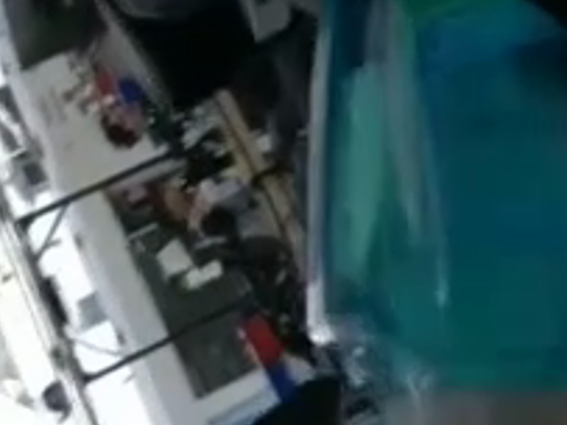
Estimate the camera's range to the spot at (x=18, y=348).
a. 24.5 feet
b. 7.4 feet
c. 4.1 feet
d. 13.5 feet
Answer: d
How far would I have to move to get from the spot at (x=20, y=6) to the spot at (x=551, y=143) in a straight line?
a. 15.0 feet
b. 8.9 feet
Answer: a
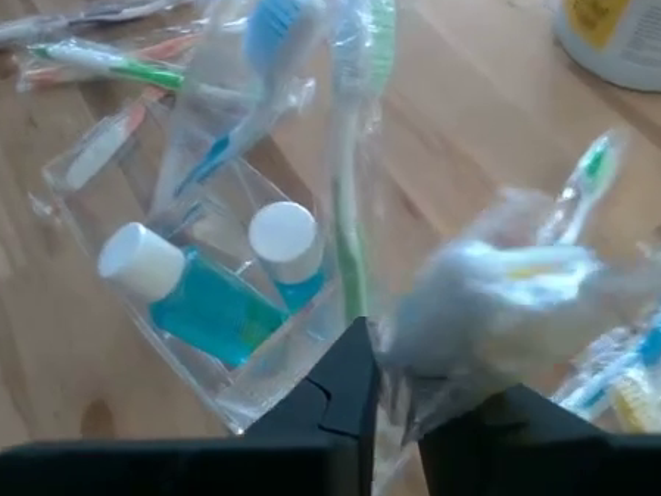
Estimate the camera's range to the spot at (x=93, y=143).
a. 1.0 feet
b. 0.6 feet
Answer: a
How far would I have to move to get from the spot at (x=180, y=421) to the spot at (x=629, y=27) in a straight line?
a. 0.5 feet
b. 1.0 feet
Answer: b
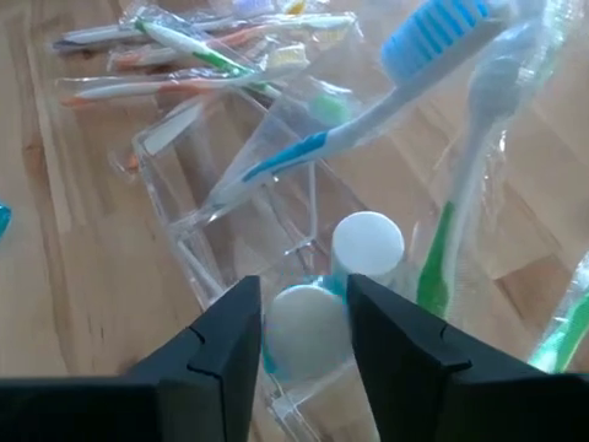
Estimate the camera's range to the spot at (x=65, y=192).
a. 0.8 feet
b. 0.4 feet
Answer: a
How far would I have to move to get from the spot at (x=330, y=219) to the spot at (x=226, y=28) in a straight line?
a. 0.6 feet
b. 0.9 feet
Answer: a
